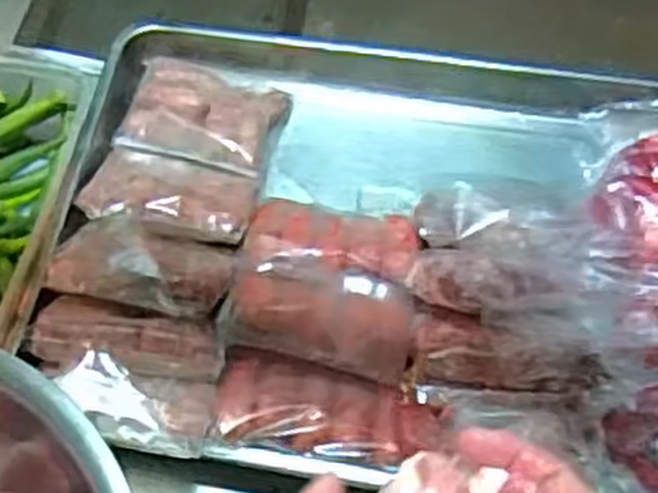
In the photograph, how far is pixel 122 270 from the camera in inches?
25.93

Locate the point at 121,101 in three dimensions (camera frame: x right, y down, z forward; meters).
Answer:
(-0.182, -0.126, 0.798)

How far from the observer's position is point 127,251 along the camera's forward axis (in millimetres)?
664

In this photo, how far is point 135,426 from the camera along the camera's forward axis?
59.1cm

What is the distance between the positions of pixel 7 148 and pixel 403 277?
34.9 centimetres

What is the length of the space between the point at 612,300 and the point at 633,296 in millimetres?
15

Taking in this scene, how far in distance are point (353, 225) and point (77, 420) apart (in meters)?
0.268

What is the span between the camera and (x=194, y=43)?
2.757 ft

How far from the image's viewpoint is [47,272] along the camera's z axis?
0.679 meters

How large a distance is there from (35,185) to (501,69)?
1.395 feet

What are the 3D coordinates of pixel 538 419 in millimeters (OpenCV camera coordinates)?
(136, 114, 642)

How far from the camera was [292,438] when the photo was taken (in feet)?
2.070

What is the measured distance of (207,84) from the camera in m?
0.809

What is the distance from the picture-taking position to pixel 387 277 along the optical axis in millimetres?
695

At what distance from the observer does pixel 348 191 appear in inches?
30.90

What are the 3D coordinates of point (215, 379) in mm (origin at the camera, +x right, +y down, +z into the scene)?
(-80, 92, 644)
